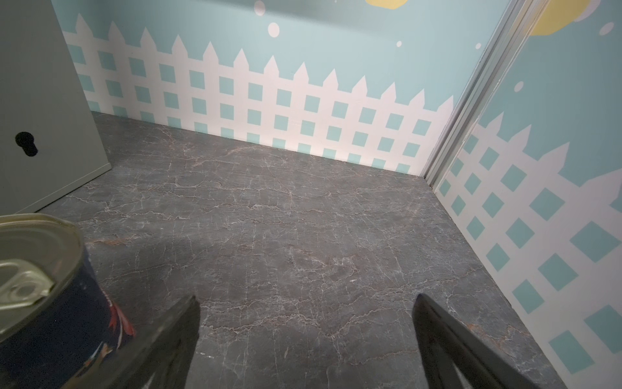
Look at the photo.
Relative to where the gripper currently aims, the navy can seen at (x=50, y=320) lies 11.2 cm to the left and 0.6 cm down.
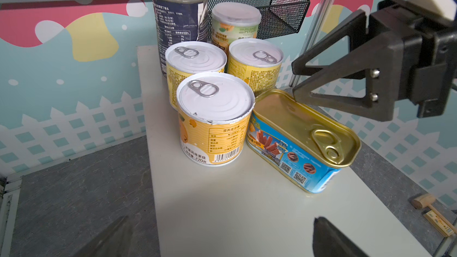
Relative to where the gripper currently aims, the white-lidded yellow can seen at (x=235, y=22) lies 2.4 cm to the right and 9.1 cm up.
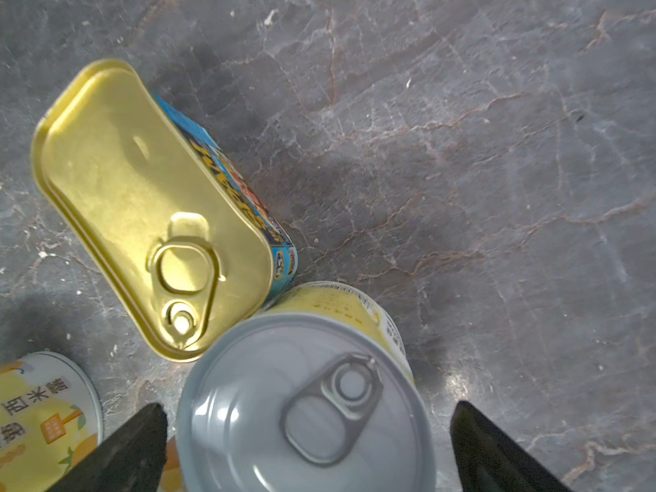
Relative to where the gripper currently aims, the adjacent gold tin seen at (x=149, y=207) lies 5.5 cm to the left and 5.4 cm up.
